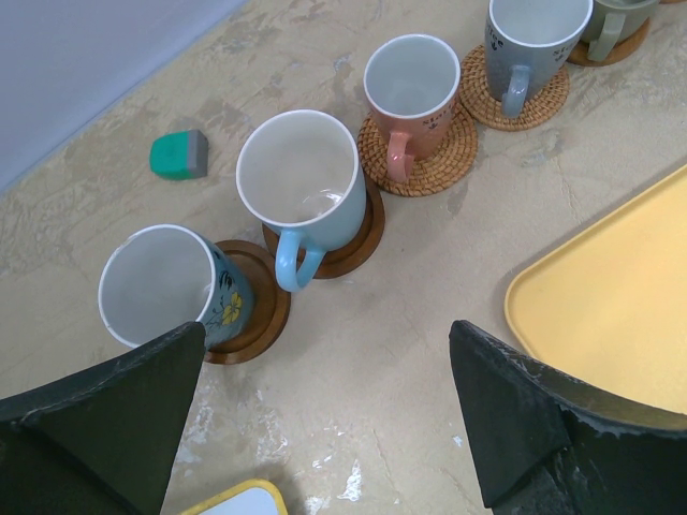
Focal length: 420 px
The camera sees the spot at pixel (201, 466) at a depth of 341 mm.
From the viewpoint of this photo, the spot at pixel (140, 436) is 101 mm away.
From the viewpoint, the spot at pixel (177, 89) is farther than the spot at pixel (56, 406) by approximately 370 mm.
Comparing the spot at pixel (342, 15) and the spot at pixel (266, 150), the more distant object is the spot at pixel (342, 15).
